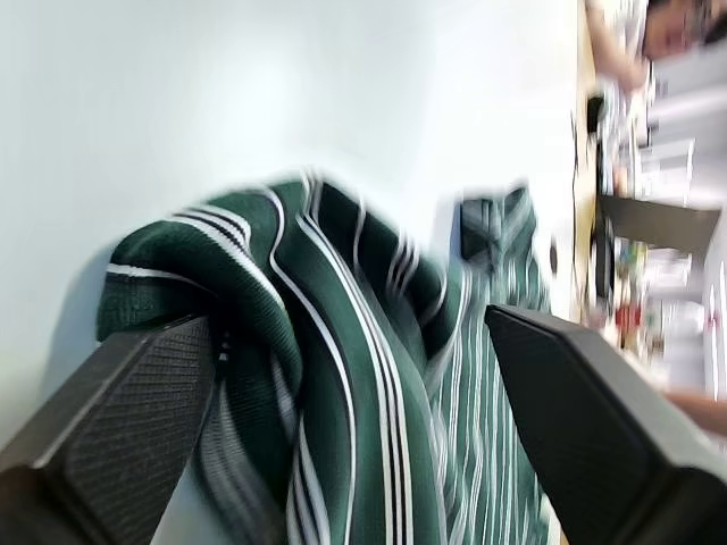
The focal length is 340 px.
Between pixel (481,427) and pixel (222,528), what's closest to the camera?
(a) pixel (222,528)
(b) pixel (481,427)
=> a
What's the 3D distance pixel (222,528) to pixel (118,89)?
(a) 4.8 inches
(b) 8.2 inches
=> a
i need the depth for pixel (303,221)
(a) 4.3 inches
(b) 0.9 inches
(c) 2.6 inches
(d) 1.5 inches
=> a
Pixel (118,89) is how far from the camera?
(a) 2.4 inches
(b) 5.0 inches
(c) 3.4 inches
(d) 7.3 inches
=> c
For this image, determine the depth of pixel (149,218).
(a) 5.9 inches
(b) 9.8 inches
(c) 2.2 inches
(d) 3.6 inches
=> d
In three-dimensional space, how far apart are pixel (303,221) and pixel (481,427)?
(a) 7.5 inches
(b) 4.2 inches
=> a
